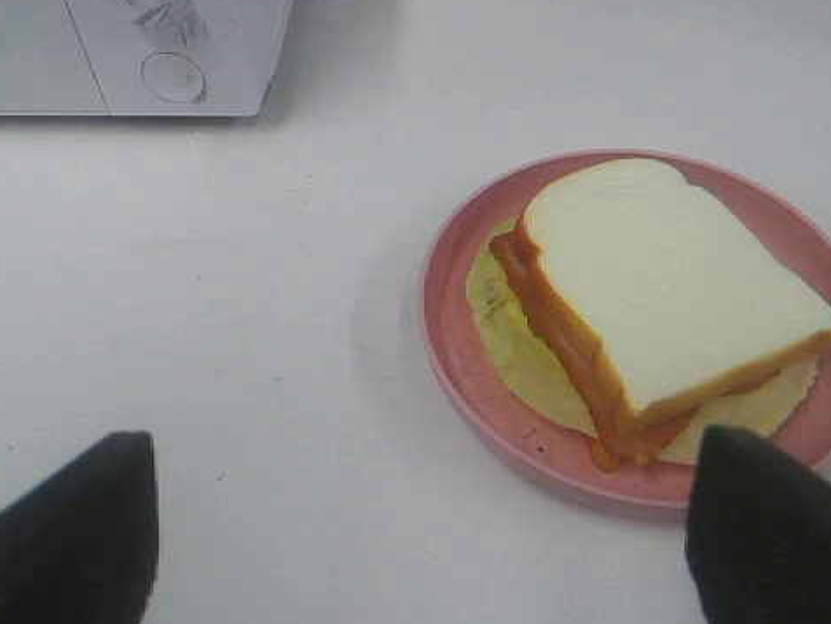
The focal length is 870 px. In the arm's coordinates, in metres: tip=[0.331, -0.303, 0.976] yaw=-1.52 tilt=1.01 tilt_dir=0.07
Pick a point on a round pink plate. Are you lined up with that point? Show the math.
Round pink plate: pixel (468, 360)
Spot straight below the gripper: below the image
Gap right in the image ≈ 0.019 m
Gap up in the image ≈ 0.166 m
Image right, in the arm's axes = (cos(yaw), sin(yaw)) = (cos(-1.52), sin(-1.52)) = (0.051, -0.999)
Image up, in the arm's axes = (-sin(yaw), cos(yaw)) = (0.999, 0.051)
Move = gap right * image right + gap up * image up = 0.019 * (0.051, -0.999) + 0.166 * (0.999, 0.051) = (0.167, -0.011) m
New position = tip + move = (0.331, -0.303) + (0.167, -0.011) = (0.498, -0.314) m
Distance to move = sqrt(0.167^2 + (-0.011)^2) = 0.167 m
Lined up (within 0.02 m)? 0.167 >= 0.02, so no
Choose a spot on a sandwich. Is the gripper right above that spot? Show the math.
Sandwich: pixel (660, 299)
Spot straight below the gripper: below the image
Gap right in the image ≈ 0.103 m
Gap up in the image ≈ 0.171 m
Image right, in the arm's axes = (cos(yaw), sin(yaw)) = (cos(-1.52), sin(-1.52)) = (0.051, -0.999)
Image up, in the arm's axes = (-sin(yaw), cos(yaw)) = (0.999, 0.051)
Move = gap right * image right + gap up * image up = 0.103 * (0.051, -0.999) + 0.171 * (0.999, 0.051) = (0.176, -0.094) m
New position = tip + move = (0.331, -0.303) + (0.176, -0.094) = (0.507, -0.397) m
Distance to move = sqrt(0.176^2 + (-0.094)^2) = 0.200 m
Lined up (within 0.02 m)? 0.200 >= 0.02, so no
